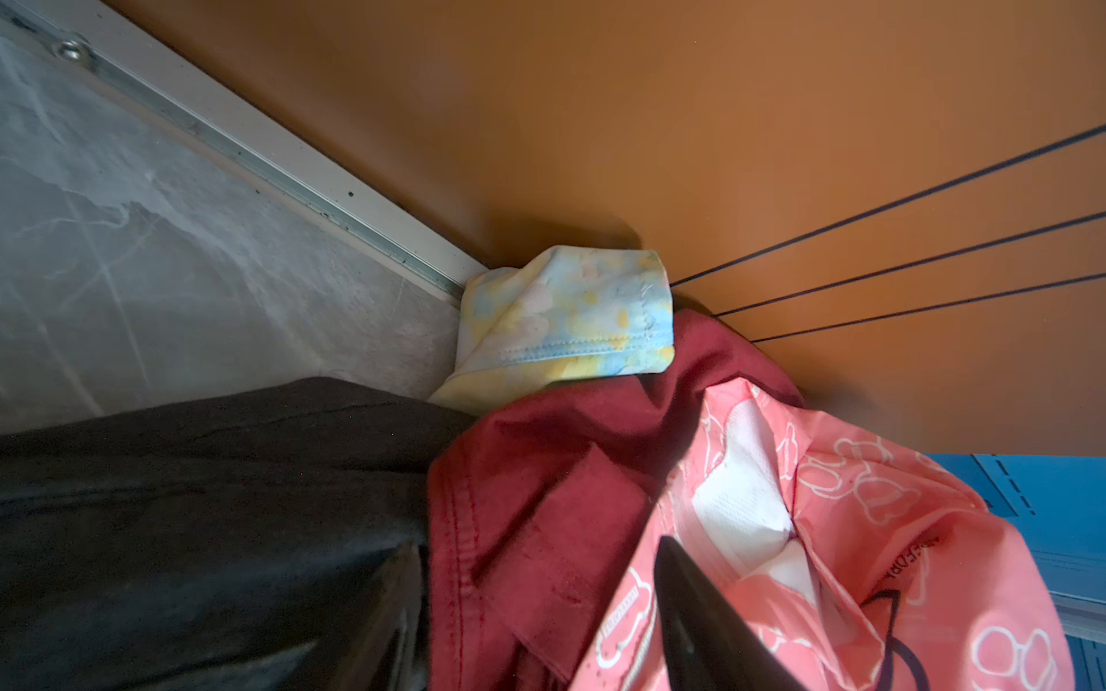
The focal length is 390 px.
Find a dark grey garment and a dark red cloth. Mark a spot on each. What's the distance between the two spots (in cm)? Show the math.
Dark grey garment: pixel (208, 508), depth ≈ 10.1 cm
Dark red cloth: pixel (540, 479), depth ≈ 13.4 cm
Offset in the image plane ≈ 8.6 cm
Depth offset = 13.4 - 10.1 = 3.3 cm
Total distance = √(offset in the image plane² + depth offset²) = √(8.6² + 3.3²) = 9.2 cm
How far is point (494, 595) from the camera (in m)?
0.116
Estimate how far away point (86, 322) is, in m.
0.136
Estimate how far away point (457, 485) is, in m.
0.121
